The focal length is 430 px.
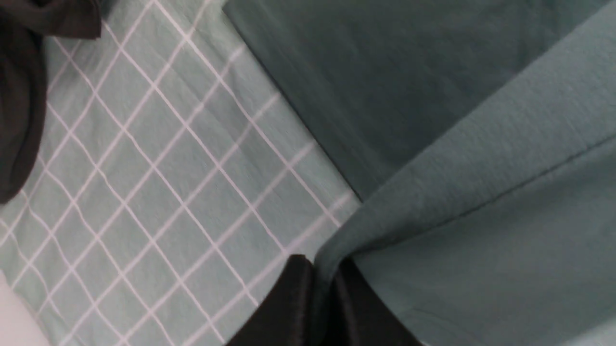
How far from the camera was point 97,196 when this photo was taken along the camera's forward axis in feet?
1.23

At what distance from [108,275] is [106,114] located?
140 millimetres

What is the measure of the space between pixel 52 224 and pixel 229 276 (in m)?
0.19

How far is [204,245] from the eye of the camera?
33.6 cm

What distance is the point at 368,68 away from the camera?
26.6 cm

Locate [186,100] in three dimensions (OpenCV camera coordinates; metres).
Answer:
(-0.091, -0.058, 0.324)

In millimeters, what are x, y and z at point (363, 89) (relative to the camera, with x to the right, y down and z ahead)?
(33, -56, 269)

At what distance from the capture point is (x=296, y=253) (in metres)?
0.30

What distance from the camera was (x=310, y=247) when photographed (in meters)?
0.30

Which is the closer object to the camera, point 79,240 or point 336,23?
point 336,23

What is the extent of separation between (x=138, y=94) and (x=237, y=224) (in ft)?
0.42

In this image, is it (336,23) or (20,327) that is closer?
(336,23)

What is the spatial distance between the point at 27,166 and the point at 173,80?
182 millimetres

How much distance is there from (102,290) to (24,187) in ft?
0.42

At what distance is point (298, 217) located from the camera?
0.981 feet

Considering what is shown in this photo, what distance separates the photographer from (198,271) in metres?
0.34

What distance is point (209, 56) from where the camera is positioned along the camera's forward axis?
31.1 cm

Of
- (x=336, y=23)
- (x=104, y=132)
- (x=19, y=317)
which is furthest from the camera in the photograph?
(x=19, y=317)

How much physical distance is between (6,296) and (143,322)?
0.687ft

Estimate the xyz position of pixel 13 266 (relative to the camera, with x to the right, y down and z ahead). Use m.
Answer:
(-0.295, 0.088, 0.434)

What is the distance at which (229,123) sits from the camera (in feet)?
1.02

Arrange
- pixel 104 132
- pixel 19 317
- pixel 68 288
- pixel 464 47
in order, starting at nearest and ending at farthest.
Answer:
pixel 464 47
pixel 104 132
pixel 68 288
pixel 19 317

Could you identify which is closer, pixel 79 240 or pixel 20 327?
pixel 79 240
